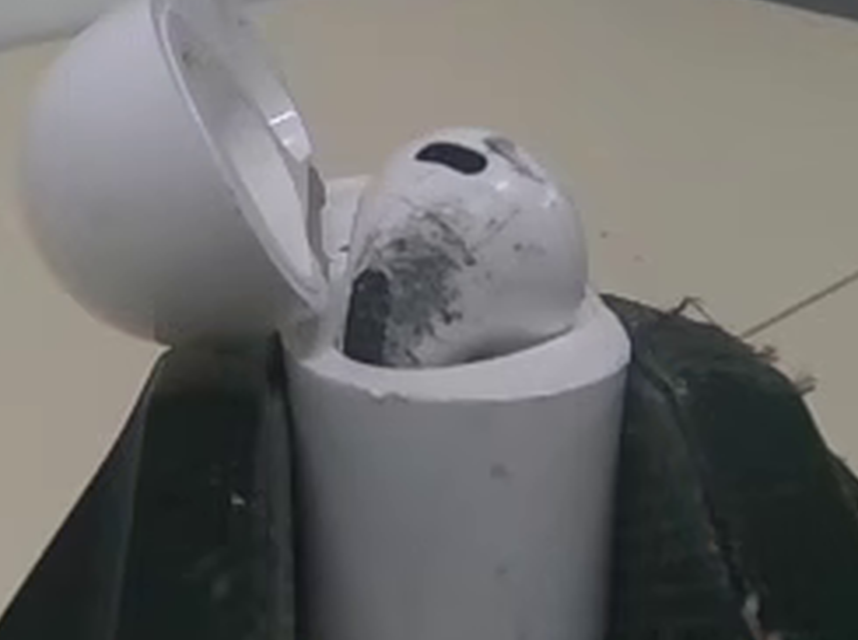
Measure the lid at <169, 183> to the earbud at <467, 257>, straight line.
Answer:
Around 0.7 inches
What gripper opening do I need for the earbud?
Answer:
Around 0.5 inches
From this photo, how wide is the lid?
Answer:
Around 0.7 inches
depth from camera for the earbud
Answer:
Around 3.1 inches
